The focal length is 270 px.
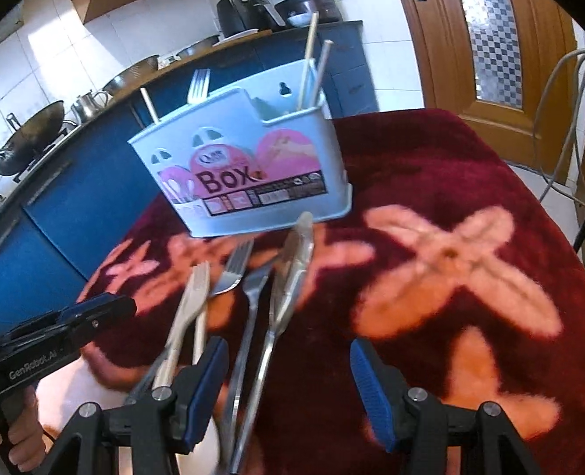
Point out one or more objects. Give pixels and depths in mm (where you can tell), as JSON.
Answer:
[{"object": "knife", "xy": [287, 276], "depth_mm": 196}, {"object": "fork", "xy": [197, 86], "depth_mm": 240}, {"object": "wok", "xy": [24, 141]}, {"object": "wooden door", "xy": [484, 35]}]

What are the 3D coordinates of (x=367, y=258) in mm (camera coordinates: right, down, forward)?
(56, 15, 194)

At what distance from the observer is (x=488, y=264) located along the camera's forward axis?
0.503 feet

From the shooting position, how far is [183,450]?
0.177ft

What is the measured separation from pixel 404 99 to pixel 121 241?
1552mm

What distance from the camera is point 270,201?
251 mm

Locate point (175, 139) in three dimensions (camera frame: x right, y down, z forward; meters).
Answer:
(-0.105, -0.092, 0.217)

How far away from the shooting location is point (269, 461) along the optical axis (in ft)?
0.345

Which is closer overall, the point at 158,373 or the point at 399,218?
the point at 158,373

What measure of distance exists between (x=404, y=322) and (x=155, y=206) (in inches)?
17.92

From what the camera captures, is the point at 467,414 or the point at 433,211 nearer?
the point at 467,414

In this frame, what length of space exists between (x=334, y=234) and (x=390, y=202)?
0.219 ft

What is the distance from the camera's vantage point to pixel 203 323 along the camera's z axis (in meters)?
0.189

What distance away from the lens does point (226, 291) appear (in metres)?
0.211

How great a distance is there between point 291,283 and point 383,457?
131mm

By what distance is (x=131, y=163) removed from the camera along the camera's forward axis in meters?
0.614

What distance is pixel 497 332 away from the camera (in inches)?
4.54

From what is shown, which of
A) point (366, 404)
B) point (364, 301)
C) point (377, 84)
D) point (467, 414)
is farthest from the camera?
point (377, 84)
